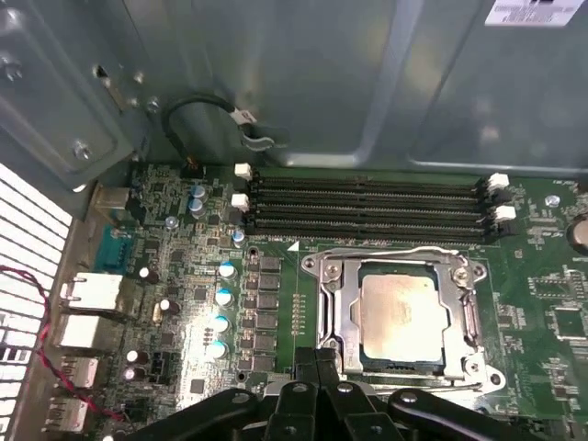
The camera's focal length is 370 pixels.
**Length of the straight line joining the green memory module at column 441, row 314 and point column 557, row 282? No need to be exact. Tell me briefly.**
I'd need a view that shows the green memory module, and this one doesn't.

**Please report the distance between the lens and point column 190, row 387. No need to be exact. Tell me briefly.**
180 millimeters from the camera.

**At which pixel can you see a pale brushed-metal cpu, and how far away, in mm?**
column 401, row 315, 185 millimeters

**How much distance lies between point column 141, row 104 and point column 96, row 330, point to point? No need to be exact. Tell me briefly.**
roughly 109 millimeters

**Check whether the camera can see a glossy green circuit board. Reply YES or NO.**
YES.

